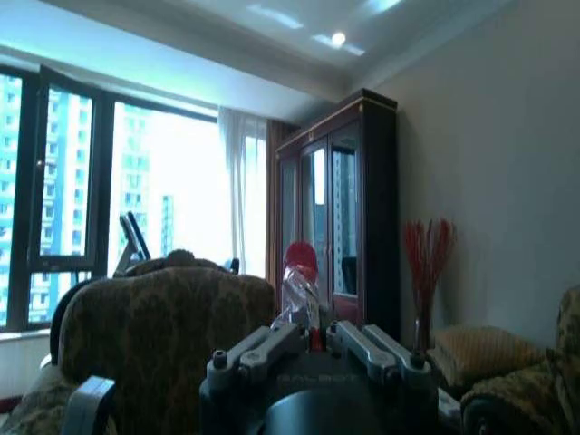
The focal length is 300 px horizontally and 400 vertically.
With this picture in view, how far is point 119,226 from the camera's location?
3101mm

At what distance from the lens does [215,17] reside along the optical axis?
2.53 metres

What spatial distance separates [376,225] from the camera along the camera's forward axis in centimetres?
244.7

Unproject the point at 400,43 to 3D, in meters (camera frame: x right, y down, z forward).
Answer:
(0.966, -1.211, 2.642)

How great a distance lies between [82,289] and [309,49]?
2.44 m

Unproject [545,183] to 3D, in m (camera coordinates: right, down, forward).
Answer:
(1.476, -0.170, 1.711)

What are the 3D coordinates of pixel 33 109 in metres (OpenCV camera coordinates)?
(-2.450, -0.803, 2.773)

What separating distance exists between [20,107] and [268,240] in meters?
2.63

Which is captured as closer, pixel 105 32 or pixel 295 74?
pixel 105 32

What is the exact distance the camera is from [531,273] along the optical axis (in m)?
1.75

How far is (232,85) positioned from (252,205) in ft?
3.74

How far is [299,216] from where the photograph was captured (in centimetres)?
323.7

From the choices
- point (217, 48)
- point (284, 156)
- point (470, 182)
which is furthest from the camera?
point (284, 156)

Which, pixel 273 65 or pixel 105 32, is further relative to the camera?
pixel 273 65

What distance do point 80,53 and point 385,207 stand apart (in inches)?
111.72

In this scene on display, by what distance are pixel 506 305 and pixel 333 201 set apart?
56.61 inches

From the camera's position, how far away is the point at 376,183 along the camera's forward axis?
2.48m

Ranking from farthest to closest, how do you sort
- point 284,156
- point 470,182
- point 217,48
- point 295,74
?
point 284,156 → point 295,74 → point 217,48 → point 470,182

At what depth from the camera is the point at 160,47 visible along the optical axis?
2.43m

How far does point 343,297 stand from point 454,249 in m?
0.91

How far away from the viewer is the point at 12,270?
8.755 feet

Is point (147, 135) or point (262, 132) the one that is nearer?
point (147, 135)

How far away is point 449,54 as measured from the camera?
224.9 centimetres
